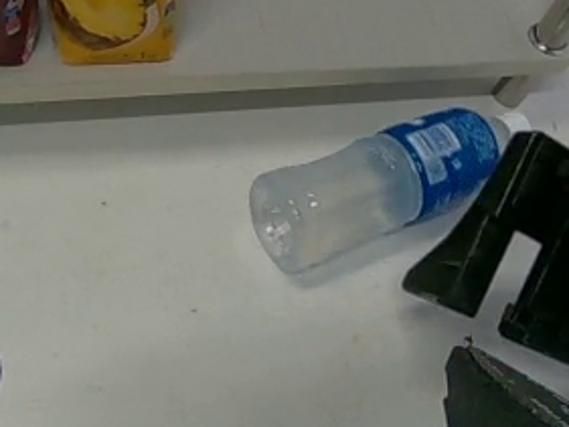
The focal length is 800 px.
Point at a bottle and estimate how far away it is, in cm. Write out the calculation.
Location: (412, 171)
Opposite edges: (376, 134), (409, 224)
Size in pixels = √((409 - 376)² + (224 - 134)²) = 96 px
Physical size ≈ 6.2 cm
Depth = focal length × physical size / size in pixels = 800 × 6.2 / 96 = 51.7 cm
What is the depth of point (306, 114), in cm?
58.1
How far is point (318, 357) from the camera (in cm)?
49.7
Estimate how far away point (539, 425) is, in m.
0.102
